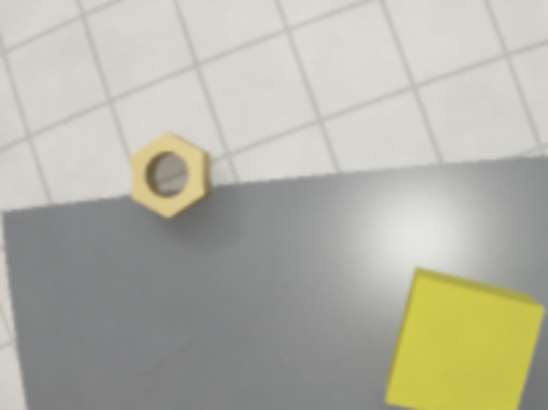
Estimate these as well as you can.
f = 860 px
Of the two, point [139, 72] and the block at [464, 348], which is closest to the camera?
the block at [464, 348]
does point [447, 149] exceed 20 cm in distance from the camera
yes
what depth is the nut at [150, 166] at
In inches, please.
roughly 14.9 in
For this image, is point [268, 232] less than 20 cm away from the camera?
no
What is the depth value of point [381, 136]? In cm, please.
roughly 37.7 cm
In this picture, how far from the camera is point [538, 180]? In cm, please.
roughly 36.5 cm
